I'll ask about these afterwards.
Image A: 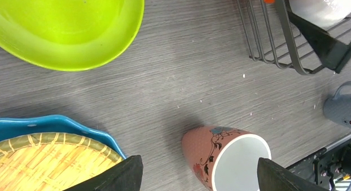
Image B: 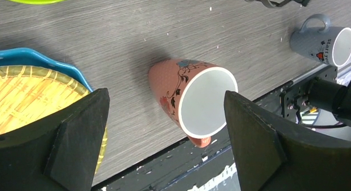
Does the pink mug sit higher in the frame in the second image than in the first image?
yes
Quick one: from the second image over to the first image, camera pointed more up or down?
up
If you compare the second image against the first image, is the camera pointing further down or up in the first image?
up
